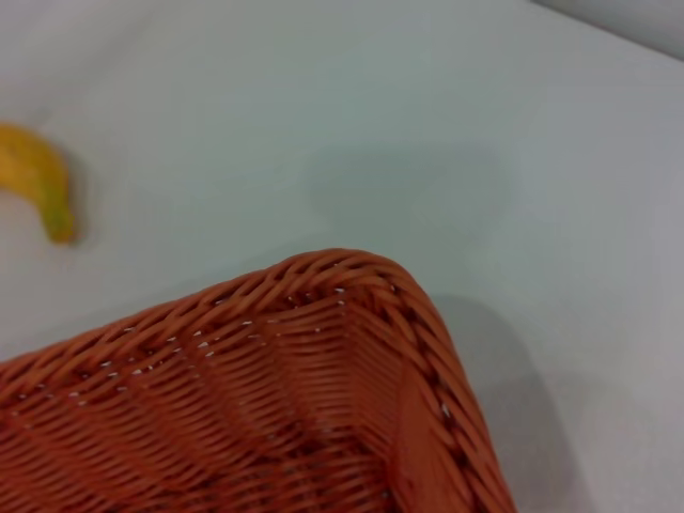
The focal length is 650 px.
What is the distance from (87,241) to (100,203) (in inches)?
0.89

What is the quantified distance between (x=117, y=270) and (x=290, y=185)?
0.099 metres

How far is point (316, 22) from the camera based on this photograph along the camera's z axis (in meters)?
0.387

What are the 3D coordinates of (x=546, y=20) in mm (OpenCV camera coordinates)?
(110, -133, 366)

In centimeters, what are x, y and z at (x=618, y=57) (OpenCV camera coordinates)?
(14.4, -10.8, 35.0)

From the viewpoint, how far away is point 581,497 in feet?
0.852

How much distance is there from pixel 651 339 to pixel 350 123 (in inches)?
7.22

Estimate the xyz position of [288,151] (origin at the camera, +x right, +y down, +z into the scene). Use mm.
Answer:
(-33, -58, 350)

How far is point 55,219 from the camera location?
0.336 metres

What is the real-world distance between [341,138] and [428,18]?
9.4 cm

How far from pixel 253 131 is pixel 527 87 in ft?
0.492

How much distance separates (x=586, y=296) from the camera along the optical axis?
11.61 inches

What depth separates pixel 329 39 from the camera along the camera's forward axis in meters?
0.380

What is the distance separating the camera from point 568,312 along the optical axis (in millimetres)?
293

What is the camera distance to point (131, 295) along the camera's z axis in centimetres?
32.8

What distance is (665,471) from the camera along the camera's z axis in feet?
0.852

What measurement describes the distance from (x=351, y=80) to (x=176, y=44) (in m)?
0.114

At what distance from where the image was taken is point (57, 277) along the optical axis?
0.339 m
